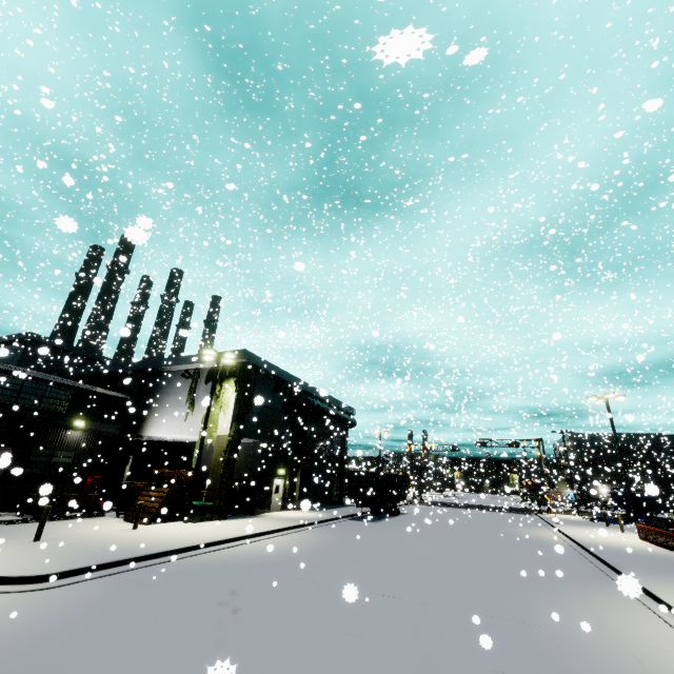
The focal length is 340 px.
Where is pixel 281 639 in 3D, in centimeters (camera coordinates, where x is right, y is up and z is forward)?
(-111, -607, 675)

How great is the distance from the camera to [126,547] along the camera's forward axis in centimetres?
1243

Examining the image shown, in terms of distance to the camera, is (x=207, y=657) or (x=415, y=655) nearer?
(x=207, y=657)

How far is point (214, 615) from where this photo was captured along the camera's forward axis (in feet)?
25.2

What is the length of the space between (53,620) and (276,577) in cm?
576

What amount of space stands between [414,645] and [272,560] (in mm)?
7526

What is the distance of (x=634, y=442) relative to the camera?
72.4m

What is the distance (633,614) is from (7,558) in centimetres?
1817

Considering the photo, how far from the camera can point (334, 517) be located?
25.0m

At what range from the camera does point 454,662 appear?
20.5ft

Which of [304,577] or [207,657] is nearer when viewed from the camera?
[207,657]

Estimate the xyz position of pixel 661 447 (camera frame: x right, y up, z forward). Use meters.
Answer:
(67.73, -22.94, 70.25)

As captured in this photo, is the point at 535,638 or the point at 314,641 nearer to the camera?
the point at 314,641

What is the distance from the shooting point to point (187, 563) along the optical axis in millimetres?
11719

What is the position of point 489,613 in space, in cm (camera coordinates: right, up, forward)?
(397, -721, 879)

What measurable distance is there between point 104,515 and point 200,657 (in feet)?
60.4

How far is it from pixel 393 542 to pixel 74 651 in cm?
1523

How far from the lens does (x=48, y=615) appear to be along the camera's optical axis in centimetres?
721

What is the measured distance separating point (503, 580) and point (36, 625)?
43.7 feet

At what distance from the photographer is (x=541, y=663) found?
6.40m

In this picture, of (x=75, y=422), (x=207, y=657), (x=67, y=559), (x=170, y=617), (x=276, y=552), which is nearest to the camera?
(x=207, y=657)

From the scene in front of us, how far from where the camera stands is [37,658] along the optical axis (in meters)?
5.62

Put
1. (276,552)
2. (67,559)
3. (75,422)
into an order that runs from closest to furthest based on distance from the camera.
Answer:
(67,559) < (276,552) < (75,422)
